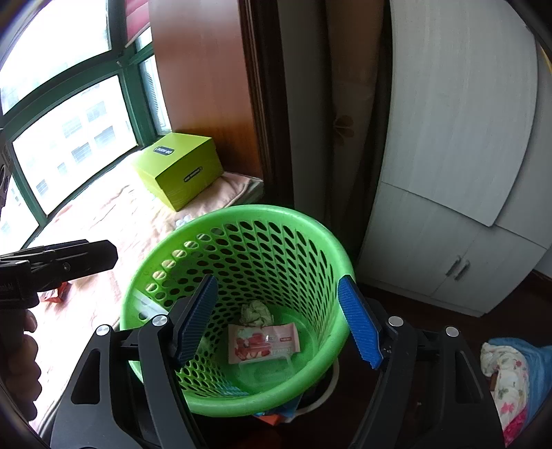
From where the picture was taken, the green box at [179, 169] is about 35.8 centimetres away.
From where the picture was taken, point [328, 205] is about 82.1 centimetres away.
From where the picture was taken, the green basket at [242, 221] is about 32.1 centimetres away.
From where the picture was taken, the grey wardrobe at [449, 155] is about 35.4 centimetres away.
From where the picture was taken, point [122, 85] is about 59.1 centimetres away.
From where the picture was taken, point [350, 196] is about 73.6 centimetres away.
